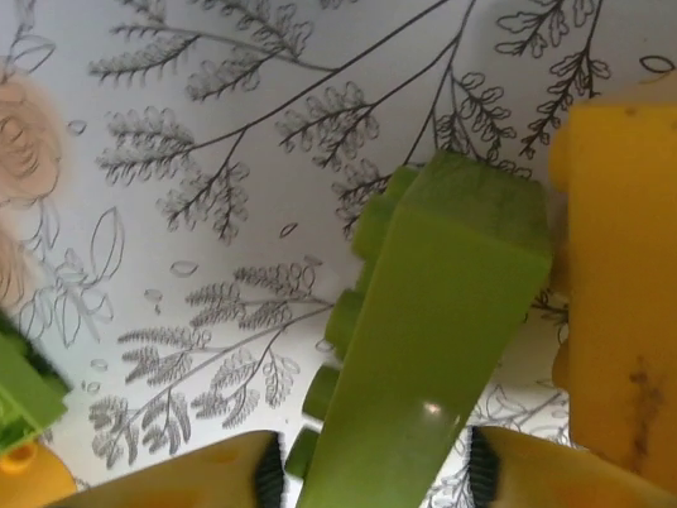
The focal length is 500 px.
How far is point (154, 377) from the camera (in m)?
0.13
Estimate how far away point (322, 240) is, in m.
0.10
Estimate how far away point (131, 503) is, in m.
0.07
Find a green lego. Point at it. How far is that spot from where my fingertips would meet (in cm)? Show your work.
Where the fingertips would meet: at (376, 450), depth ≈ 9.3 cm
Green lego: at (455, 247), depth ≈ 5.8 cm
Forward = object depth − fingertip depth = 5.8 − 9.3 = -3.5 cm
Right of the fingertips ≈ 0.9 cm
Down from the fingertips ≈ -3.7 cm
Distance = √(forward² + right² + down²) = √((-3.5)² + 0.9² + (-3.7)²) = 5.2 cm
